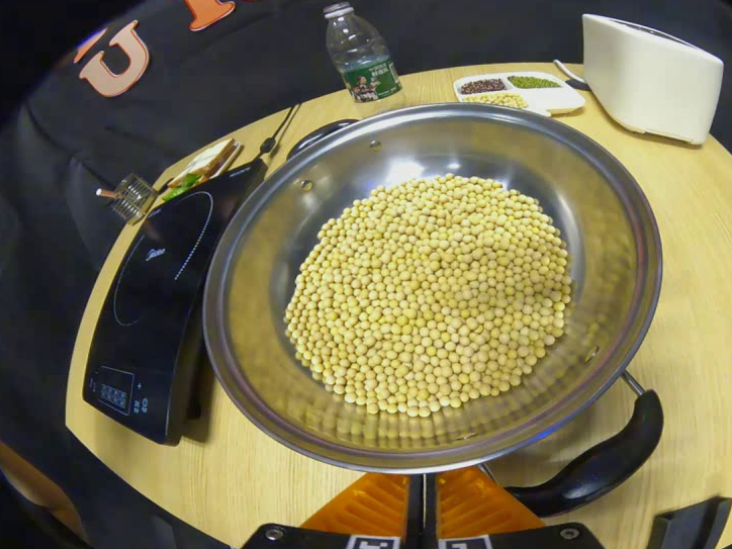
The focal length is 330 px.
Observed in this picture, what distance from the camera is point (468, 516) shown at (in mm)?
68

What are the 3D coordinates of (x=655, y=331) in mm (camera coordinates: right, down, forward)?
(187, 32, 154)

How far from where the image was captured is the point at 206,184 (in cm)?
40.9

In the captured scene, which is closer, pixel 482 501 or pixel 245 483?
pixel 482 501

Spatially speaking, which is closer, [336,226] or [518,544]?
[518,544]

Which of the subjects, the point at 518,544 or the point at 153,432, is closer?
the point at 518,544

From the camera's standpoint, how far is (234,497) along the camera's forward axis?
0.194 meters

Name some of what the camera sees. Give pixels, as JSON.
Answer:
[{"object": "bean-filled pot", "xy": [433, 282]}]

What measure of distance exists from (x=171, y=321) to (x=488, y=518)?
0.970 feet

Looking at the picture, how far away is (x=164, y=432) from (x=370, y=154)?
290 mm

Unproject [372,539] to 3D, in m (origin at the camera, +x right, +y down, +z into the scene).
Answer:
(-0.002, 0.071, 0.056)

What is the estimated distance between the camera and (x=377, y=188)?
0.778 ft

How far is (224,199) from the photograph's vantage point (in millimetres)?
348

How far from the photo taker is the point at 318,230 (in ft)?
0.788

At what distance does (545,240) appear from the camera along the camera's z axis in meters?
0.176

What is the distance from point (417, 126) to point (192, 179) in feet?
1.470

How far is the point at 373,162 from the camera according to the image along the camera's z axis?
235 mm

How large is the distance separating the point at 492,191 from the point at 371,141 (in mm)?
94
